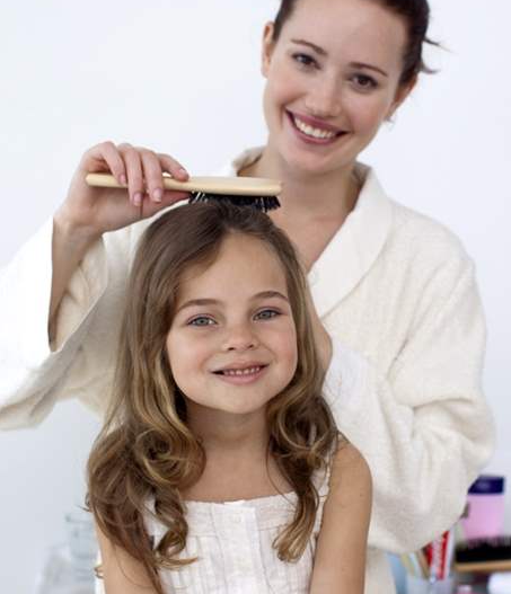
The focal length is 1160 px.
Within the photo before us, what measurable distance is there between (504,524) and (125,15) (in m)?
1.06

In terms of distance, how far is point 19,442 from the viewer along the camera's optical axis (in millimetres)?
1830

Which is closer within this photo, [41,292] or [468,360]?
[41,292]

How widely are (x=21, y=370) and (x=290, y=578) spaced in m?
0.33

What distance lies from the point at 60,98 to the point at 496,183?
710 mm

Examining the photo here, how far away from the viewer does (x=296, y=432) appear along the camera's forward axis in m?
1.16

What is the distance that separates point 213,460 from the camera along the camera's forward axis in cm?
113

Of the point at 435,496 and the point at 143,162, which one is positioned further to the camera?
the point at 435,496

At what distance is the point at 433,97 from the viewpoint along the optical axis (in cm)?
186

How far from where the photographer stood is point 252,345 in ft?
3.43

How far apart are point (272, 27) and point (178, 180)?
0.39 metres

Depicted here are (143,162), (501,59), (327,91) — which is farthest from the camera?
(501,59)

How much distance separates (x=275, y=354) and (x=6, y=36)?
903 mm

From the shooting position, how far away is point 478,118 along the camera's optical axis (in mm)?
1866

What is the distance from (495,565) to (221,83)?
853mm

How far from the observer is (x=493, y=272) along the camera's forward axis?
191 centimetres

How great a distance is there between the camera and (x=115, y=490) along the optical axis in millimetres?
1106

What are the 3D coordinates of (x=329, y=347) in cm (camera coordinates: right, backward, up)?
(8, -119, -5)

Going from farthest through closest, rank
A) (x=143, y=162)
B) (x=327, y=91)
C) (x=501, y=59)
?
(x=501, y=59), (x=327, y=91), (x=143, y=162)

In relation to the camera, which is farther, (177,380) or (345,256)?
(345,256)

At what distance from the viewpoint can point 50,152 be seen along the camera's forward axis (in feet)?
5.80

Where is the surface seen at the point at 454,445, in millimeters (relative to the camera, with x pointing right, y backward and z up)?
(216, -1270, -162)

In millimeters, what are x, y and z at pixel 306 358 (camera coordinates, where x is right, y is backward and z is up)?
(50, -1156, -62)
